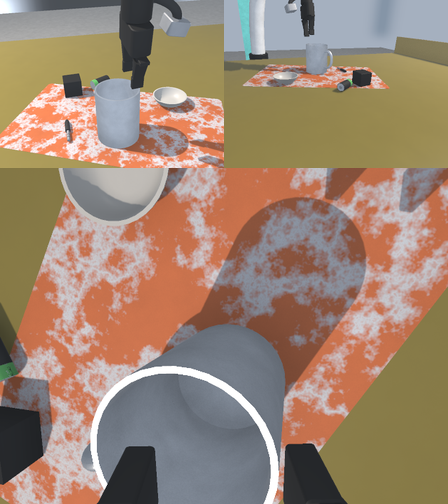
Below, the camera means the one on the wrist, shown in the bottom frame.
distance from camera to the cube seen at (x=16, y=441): 25.2 centimeters.
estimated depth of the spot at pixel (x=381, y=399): 20.8 centimeters.
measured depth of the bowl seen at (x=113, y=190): 21.6 centimeters.
